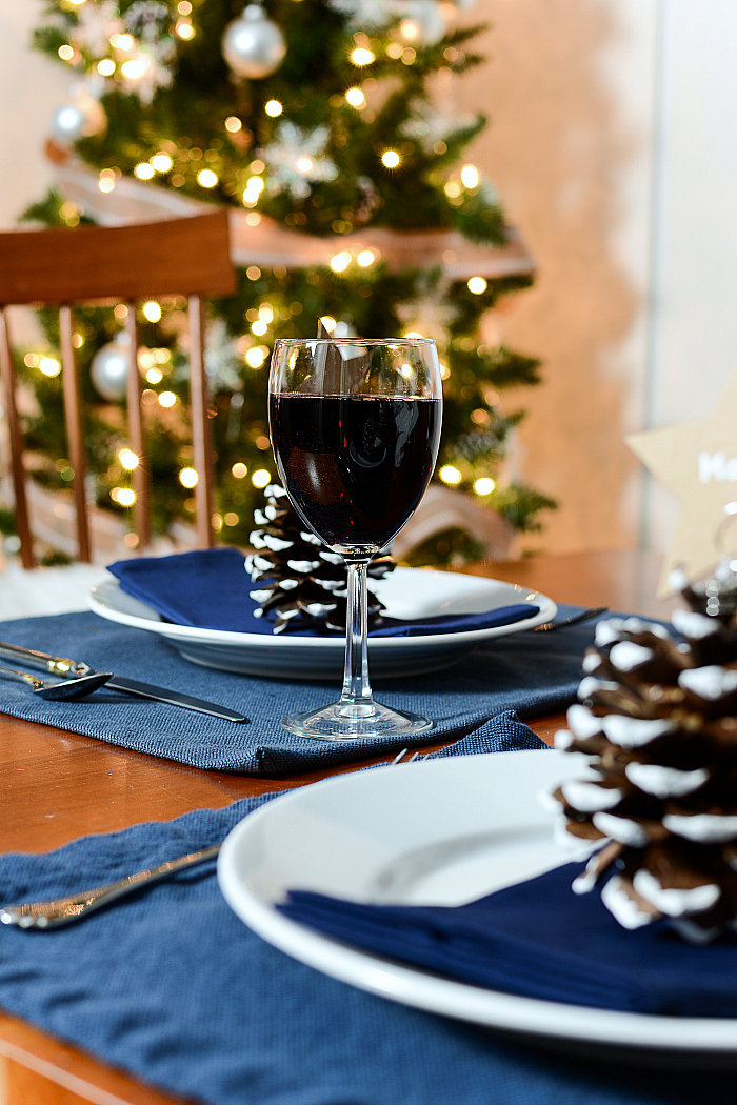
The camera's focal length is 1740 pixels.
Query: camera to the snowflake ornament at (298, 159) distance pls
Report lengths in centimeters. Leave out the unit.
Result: 244.2
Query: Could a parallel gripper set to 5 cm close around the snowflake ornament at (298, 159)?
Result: no
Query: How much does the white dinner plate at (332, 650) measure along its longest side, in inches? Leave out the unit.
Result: 8.9
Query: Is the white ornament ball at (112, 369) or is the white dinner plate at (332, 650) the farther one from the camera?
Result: white ornament ball
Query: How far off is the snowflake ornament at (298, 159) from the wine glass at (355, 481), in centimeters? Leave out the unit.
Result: 172.8
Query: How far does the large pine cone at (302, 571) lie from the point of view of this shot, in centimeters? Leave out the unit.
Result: 87.5
